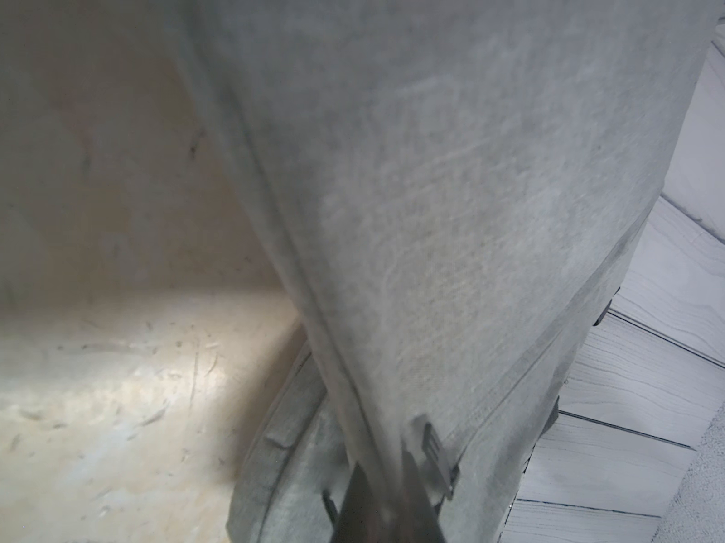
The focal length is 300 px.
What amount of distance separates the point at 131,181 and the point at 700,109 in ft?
2.224

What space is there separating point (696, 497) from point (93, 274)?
0.762 meters

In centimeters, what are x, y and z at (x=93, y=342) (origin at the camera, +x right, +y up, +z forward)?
(-7.7, -1.9, 8.9)

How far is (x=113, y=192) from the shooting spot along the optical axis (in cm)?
8.3

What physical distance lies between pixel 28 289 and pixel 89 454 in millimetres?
52

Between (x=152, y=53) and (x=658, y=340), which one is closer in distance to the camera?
(x=152, y=53)

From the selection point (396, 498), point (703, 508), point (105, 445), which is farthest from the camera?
point (703, 508)

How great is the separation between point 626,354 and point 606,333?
0.041 m

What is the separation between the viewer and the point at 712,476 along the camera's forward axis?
427 mm

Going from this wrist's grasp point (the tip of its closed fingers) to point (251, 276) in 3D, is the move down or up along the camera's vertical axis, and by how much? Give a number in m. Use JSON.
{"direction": "up", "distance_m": 0.052}

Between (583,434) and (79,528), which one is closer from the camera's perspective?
(79,528)

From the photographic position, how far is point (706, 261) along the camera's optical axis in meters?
0.429

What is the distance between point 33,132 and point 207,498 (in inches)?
5.22

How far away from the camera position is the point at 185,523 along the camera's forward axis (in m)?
0.124

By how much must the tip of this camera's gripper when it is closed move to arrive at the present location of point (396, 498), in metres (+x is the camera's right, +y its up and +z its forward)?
(0.005, 0.000, -0.019)

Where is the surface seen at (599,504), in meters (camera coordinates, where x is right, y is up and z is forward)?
(0.423, -0.389, 0.510)

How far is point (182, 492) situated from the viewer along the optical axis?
0.120m

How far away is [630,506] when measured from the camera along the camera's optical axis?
48.5cm

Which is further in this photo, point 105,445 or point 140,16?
point 105,445

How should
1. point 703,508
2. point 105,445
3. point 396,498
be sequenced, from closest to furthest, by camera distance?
point 396,498 → point 105,445 → point 703,508

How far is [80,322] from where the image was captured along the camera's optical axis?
0.086m

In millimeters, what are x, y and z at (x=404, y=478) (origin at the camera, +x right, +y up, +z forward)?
(11, -50, 76)

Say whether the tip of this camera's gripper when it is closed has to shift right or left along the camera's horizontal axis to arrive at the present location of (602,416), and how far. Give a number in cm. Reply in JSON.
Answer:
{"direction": "right", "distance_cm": 41.7}

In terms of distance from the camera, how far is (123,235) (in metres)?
0.087

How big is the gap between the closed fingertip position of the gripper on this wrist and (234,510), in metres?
0.069

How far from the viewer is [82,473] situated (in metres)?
0.096
